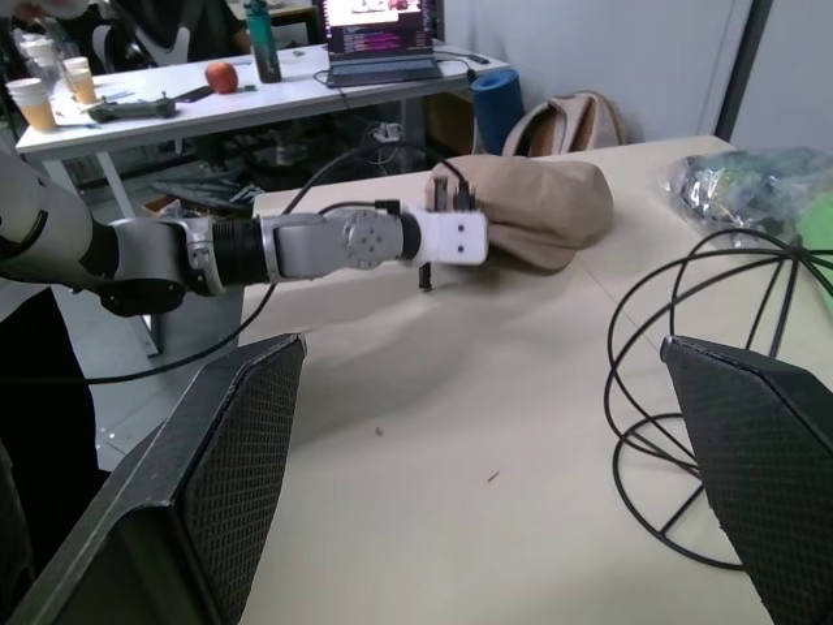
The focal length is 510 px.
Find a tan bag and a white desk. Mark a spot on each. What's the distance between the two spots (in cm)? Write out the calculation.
Tan bag: at (566, 124), depth ≈ 111.8 cm
White desk: at (236, 98), depth ≈ 120.7 cm
Difference across the image ≈ 76.1 cm
Depth difference = 120.7 − 111.8 = 8.9 cm
Distance = √(difference across the image² + depth difference²) = √(76.1² + 8.9²) = 76.6 cm
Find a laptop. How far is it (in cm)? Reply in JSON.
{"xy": [379, 39], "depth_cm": 128.1}
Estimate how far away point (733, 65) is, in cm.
103.3
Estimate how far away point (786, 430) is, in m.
0.069
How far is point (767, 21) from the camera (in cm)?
93.7
